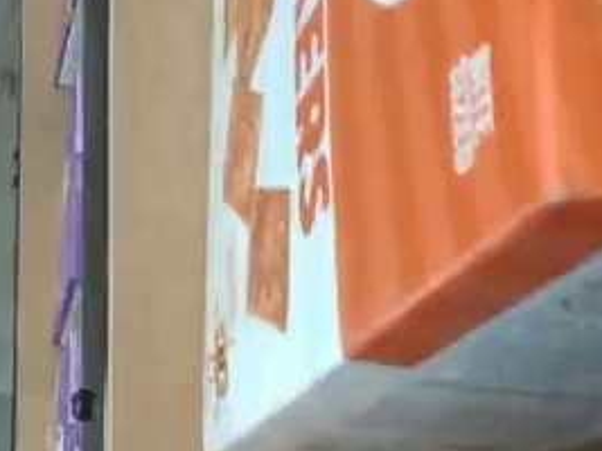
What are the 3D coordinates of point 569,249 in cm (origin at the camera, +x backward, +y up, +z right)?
(-15.3, -0.3, 2.9)

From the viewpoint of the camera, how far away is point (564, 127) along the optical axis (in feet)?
0.459

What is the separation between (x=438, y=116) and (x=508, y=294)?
0.93 inches

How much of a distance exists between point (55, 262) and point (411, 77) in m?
0.830

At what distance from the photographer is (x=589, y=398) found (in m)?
0.230

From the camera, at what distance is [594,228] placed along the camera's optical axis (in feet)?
0.479

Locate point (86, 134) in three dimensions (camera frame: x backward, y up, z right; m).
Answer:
(-0.405, 0.027, -0.064)

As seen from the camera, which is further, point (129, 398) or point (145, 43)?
point (145, 43)

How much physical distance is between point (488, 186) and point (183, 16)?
224 millimetres

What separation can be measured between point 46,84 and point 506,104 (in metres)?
0.928

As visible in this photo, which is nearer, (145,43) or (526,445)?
(526,445)

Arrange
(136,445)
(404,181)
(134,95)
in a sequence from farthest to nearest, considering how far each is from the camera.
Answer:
(134,95) > (136,445) > (404,181)

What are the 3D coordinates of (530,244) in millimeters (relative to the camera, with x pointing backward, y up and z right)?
(-152, -2, 25)

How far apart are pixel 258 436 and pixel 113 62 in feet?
0.397

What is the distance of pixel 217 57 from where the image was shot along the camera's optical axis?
1.144ft

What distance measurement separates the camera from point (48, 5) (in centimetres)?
106.9

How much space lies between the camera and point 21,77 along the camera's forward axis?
3.453 feet

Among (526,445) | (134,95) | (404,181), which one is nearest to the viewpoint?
(404,181)

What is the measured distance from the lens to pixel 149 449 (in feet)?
1.081

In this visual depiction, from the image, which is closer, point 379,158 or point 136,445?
point 379,158

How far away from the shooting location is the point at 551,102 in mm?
142

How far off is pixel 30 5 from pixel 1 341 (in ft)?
0.866

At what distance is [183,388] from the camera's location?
13.21 inches
